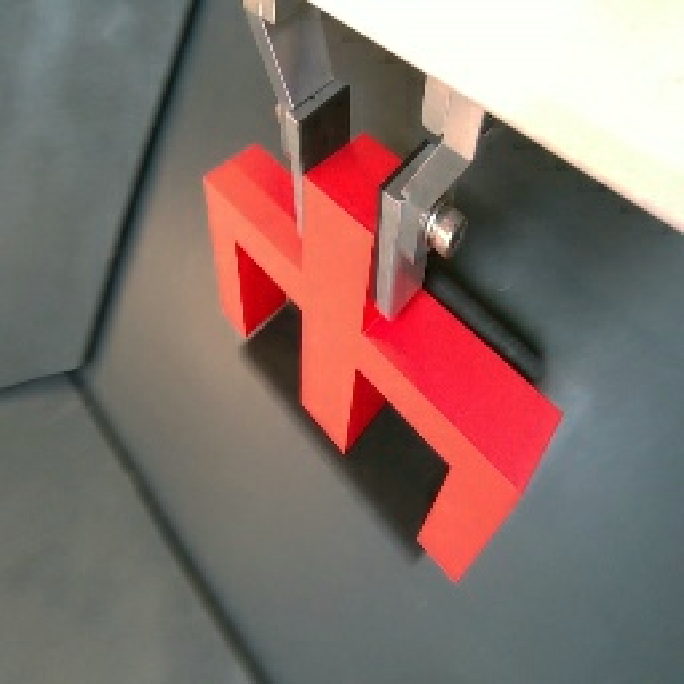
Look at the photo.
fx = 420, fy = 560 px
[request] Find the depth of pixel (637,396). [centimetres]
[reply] 17.4 centimetres.
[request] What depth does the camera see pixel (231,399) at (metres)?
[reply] 0.280 metres.
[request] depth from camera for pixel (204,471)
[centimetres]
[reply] 29.5 centimetres.
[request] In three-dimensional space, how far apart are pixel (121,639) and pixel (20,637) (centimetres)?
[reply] 6.7 centimetres.
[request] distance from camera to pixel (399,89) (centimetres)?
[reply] 21.5 centimetres.
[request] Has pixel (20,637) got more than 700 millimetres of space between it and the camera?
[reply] No.
